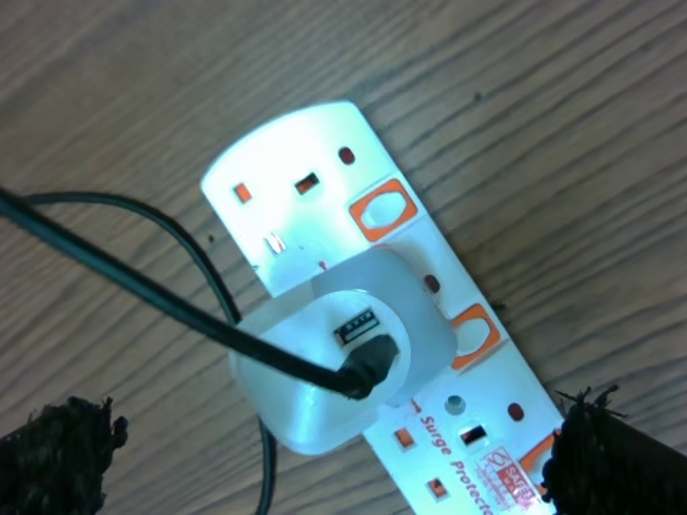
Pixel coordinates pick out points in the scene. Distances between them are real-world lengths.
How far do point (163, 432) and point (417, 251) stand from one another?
14.8cm

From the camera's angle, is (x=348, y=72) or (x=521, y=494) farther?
(x=348, y=72)

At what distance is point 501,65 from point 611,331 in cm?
11.1

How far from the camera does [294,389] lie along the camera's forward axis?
0.463 ft

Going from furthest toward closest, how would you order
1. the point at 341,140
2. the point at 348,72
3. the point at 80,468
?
the point at 348,72, the point at 341,140, the point at 80,468

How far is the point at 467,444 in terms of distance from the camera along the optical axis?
0.168 m

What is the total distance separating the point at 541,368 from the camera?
0.611 feet

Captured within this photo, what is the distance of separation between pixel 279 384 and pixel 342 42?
13.4 centimetres

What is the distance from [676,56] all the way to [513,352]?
12.2 cm

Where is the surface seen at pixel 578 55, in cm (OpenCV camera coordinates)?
(8.8, -7.5, 17.2)

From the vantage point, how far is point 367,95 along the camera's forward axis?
186 mm

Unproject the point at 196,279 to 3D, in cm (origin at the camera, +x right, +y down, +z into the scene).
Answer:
(-6.5, 1.0, 20.6)

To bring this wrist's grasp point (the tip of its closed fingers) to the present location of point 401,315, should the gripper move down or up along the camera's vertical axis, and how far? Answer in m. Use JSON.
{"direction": "up", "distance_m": 0.018}

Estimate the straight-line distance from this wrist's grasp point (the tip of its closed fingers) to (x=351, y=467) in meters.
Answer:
0.122

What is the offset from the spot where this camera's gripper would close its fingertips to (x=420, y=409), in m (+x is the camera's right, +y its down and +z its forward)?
(0.029, 0.021, 0.074)

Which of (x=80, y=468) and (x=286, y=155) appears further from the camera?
(x=286, y=155)

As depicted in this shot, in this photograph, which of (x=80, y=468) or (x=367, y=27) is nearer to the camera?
(x=80, y=468)

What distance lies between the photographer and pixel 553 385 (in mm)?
186

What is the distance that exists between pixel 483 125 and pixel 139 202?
15.0 cm

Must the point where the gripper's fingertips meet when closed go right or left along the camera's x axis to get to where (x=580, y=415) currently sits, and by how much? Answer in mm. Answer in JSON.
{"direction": "right", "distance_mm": 47}

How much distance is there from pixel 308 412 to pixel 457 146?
0.374ft

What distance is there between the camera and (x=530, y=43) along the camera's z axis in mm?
175

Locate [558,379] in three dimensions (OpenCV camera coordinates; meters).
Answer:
(0.086, 0.049, 0.186)

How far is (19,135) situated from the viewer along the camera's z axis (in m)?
0.212

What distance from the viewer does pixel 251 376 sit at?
0.145 meters

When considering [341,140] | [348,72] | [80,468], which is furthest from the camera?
[348,72]

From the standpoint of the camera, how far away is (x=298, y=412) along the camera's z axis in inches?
5.60
